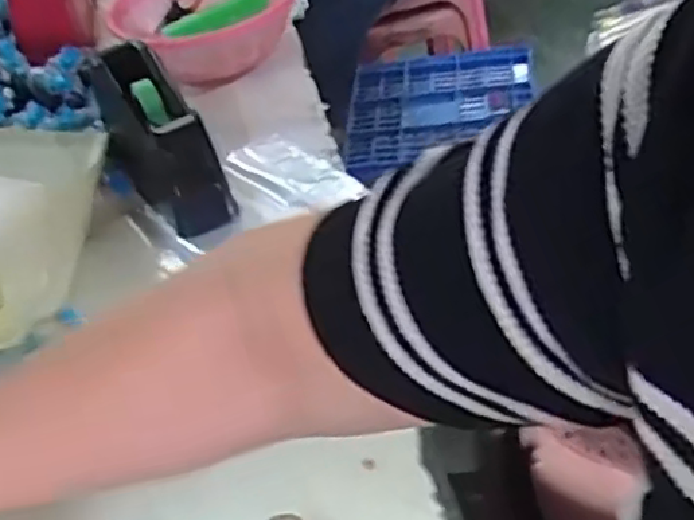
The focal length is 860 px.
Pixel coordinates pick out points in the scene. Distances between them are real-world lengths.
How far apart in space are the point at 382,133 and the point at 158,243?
541 millimetres

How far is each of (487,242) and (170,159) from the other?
1.535 feet

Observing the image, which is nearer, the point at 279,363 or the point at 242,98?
the point at 279,363

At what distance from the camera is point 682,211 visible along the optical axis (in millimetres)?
212

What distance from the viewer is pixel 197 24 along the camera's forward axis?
0.920 meters

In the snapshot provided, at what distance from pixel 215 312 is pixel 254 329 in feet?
0.061

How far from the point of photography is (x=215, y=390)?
0.376 metres

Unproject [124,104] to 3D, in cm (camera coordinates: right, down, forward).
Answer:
(-20.2, -14.1, 76.7)

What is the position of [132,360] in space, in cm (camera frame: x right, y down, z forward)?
(-9.6, 4.5, 37.8)

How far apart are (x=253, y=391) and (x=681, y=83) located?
22.5 centimetres

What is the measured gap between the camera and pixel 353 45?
147.1 cm

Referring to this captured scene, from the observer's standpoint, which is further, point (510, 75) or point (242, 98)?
point (510, 75)

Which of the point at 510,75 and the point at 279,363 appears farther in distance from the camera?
the point at 510,75

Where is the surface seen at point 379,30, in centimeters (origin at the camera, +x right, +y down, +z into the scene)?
(5.6, -40.4, 151.2)

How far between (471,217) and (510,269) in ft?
0.069

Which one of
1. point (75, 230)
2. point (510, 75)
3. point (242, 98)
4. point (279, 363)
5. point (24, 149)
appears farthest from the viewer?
point (510, 75)

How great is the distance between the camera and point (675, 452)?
0.238 meters

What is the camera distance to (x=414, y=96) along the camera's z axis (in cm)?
124.4

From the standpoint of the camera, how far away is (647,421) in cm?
24.1

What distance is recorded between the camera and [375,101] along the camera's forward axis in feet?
4.080

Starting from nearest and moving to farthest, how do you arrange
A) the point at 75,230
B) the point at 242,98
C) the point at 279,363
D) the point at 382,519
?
the point at 279,363
the point at 382,519
the point at 75,230
the point at 242,98

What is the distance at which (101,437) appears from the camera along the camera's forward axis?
1.288 feet

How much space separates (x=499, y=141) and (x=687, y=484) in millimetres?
116
